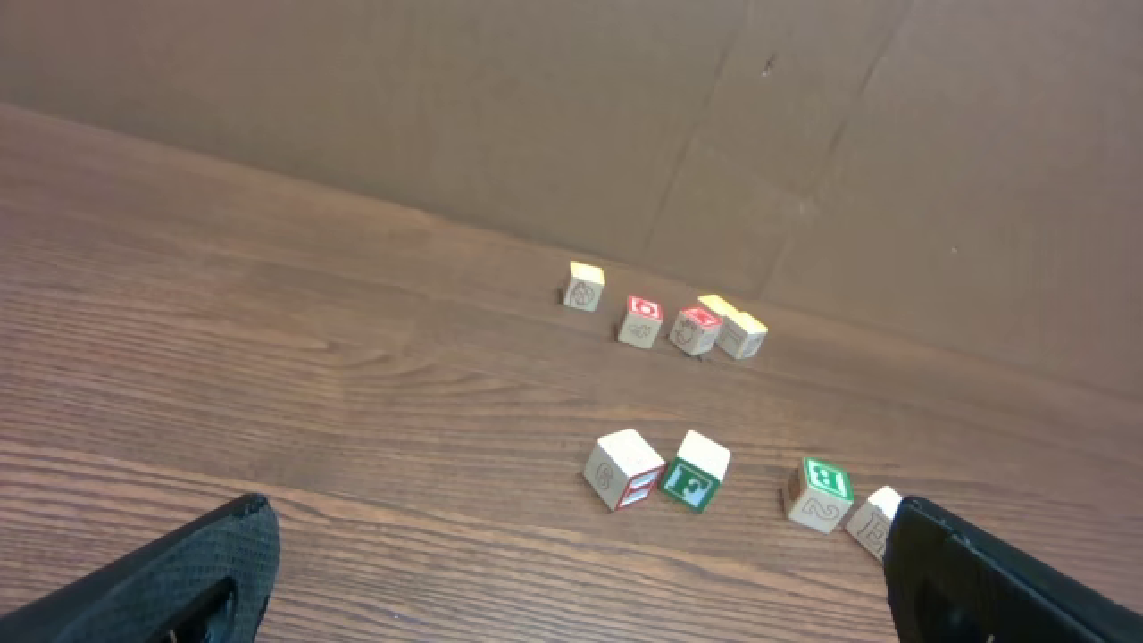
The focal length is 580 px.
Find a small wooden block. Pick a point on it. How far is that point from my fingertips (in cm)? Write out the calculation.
Where the fingertips would meet: at (568, 528), depth ≈ 9.5 cm
Small wooden block: at (697, 474), depth ≈ 33.7 cm
Forward = object depth - fingertip depth = 33.7 - 9.5 = 24.2 cm
Right of the fingertips ≈ 7.2 cm
Down from the fingertips ≈ 5.4 cm
Distance = sqrt(forward^2 + right^2 + down^2) = sqrt(24.2^2 + 7.2^2 + 5.4^2) = 25.8 cm
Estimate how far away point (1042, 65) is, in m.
0.552
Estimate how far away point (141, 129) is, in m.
0.562
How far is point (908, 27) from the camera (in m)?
0.531
